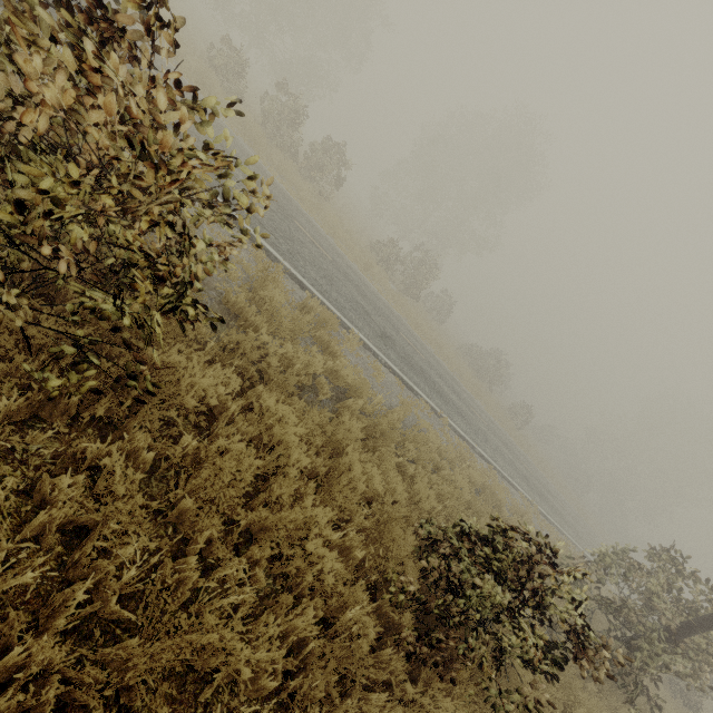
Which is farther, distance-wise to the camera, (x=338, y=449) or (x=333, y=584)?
(x=338, y=449)

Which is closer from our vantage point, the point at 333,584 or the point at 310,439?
the point at 333,584

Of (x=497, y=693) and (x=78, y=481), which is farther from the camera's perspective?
(x=497, y=693)

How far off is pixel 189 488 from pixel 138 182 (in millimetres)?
2342

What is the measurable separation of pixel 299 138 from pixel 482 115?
936 inches

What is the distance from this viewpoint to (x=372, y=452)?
5.77 m

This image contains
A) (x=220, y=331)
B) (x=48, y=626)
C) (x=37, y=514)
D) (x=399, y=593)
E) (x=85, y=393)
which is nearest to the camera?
(x=48, y=626)

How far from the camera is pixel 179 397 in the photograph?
10.8 ft

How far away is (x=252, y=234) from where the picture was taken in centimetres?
788

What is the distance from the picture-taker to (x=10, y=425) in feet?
8.23

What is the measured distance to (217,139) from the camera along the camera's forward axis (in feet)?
7.11

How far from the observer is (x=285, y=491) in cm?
382

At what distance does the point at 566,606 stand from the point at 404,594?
1752 mm

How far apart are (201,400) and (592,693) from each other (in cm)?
988

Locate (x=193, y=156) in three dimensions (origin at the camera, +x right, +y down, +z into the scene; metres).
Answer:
(-0.87, -1.06, 1.89)

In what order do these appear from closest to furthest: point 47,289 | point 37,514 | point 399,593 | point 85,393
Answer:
point 37,514, point 85,393, point 47,289, point 399,593

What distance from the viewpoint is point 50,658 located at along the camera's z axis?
1801 millimetres

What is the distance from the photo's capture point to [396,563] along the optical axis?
14.9 ft

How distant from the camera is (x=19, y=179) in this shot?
1992 mm

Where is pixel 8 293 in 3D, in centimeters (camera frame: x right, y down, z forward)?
(-197, -36, 202)

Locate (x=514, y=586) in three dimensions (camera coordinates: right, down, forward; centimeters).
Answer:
(171, 250, 387)
